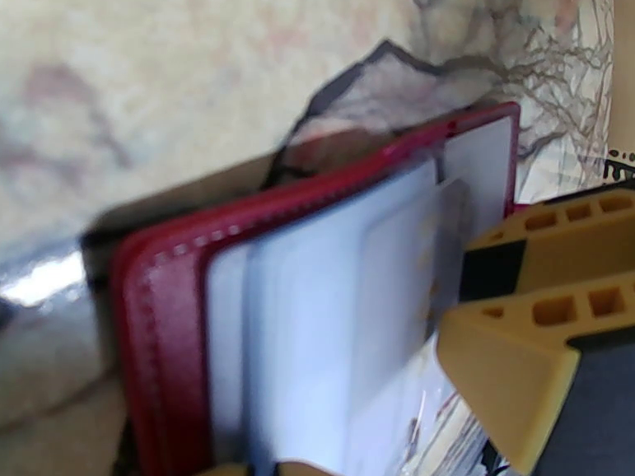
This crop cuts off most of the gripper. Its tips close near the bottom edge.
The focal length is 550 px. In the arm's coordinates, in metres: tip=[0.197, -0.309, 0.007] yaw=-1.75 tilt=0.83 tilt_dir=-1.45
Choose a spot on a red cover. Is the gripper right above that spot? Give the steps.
Red cover: pixel (160, 265)
Going straight down, the gripper lands at: (222, 455)
Gap right in the image ≈ -0.016 m
Gap up in the image ≈ 0.043 m
Image right, in the arm's axes = (cos(yaw), sin(yaw)) = (cos(-1.75), sin(-1.75)) = (-0.178, -0.984)
Image up, in the arm's axes = (-sin(yaw), cos(yaw)) = (0.984, -0.178)
Move = gap right × image right + gap up × image up = -0.016 × (-0.178, -0.984) + 0.043 × (0.984, -0.178) = (0.045, 0.008) m
Goal = tip + move = (0.197, -0.309) + (0.045, 0.008) = (0.242, -0.301) m
Distance to move = √(0.045² + 0.008²) = 0.046 m
Lined up (within 0.02 m)? 0.046 ≥ 0.02, so no
